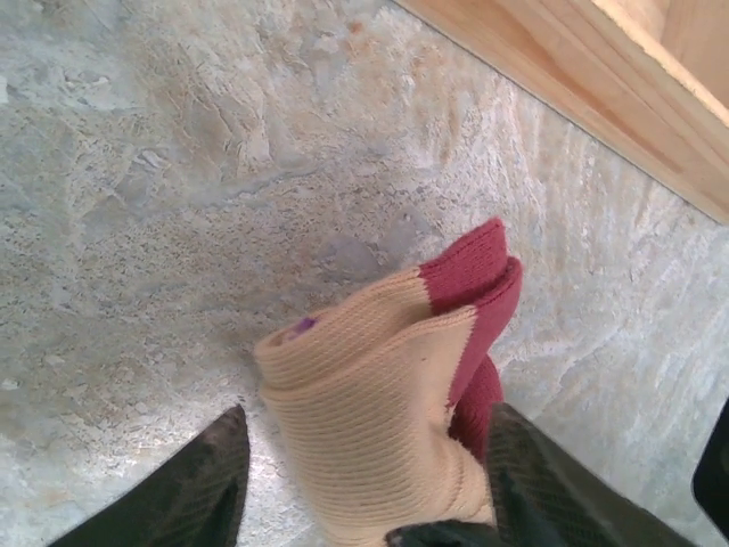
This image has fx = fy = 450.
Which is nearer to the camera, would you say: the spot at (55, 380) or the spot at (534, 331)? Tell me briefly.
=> It's the spot at (55, 380).
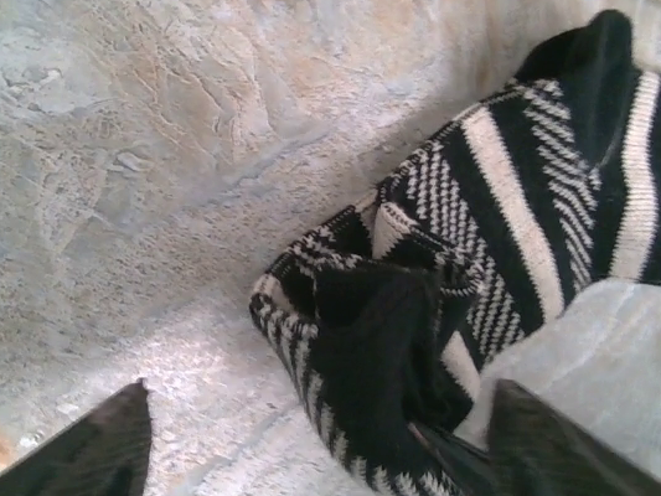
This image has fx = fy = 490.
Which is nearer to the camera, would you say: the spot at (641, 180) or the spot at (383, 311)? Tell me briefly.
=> It's the spot at (383, 311).
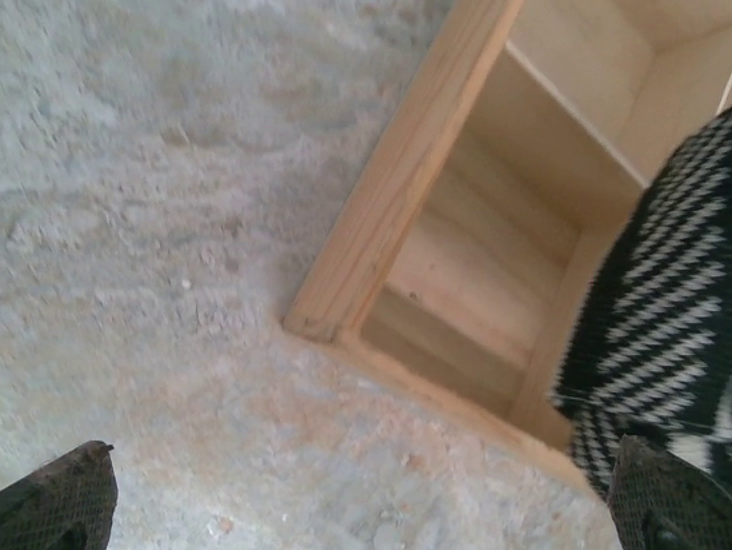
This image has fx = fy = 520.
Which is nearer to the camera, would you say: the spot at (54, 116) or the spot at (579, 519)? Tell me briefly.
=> It's the spot at (54, 116).
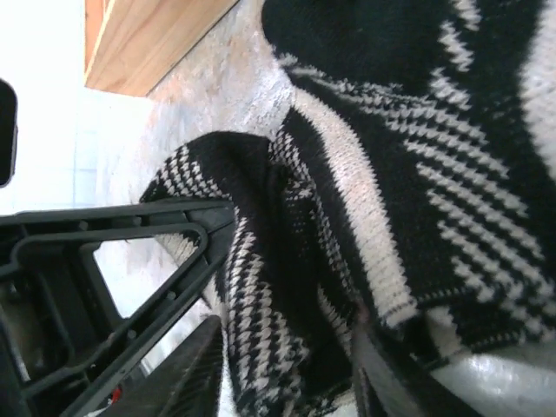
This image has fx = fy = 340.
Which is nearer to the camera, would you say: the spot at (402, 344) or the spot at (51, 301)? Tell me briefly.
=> It's the spot at (402, 344).
